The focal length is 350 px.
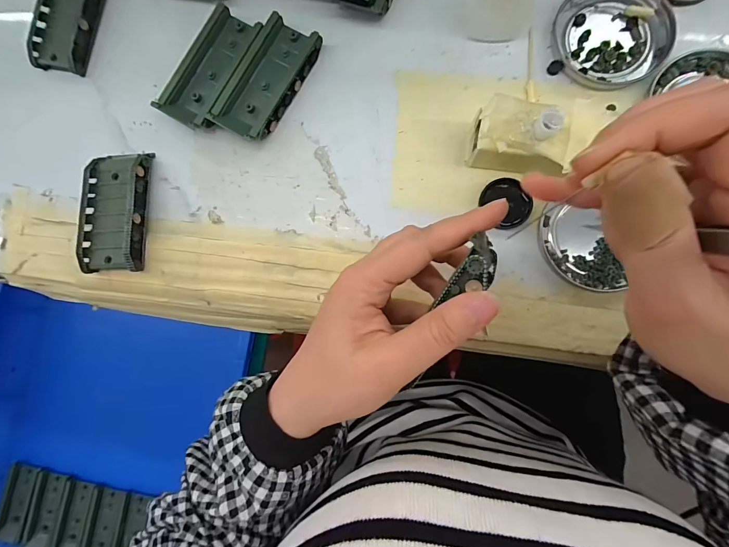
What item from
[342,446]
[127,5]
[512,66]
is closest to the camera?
[342,446]

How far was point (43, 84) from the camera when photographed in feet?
1.493

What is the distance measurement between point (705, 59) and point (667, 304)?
0.245 m

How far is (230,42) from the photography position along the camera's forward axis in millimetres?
274

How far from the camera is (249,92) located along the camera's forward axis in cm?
27.0

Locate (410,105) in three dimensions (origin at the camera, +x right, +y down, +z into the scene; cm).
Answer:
(3.5, -12.9, 26.7)

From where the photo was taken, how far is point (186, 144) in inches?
11.24

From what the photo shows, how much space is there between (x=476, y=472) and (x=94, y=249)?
0.302m

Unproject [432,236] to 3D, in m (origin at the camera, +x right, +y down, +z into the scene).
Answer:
(0.033, -0.018, 0.171)

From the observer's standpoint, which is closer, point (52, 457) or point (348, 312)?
point (348, 312)

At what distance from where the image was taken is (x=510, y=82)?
0.861ft

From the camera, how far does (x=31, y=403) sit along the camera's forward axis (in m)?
0.518

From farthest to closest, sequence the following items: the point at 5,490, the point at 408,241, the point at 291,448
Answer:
the point at 5,490, the point at 291,448, the point at 408,241

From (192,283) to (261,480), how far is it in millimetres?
148

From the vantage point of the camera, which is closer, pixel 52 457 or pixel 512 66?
pixel 512 66

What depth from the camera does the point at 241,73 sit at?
270mm

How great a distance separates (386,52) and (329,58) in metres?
0.045

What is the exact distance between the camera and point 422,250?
17.2 cm

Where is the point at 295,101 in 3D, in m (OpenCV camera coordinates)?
(-0.054, -0.136, 0.274)

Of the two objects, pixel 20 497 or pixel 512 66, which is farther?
pixel 20 497

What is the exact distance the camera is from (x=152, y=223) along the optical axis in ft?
0.903

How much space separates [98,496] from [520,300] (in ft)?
2.023

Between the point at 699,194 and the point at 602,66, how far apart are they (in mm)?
186
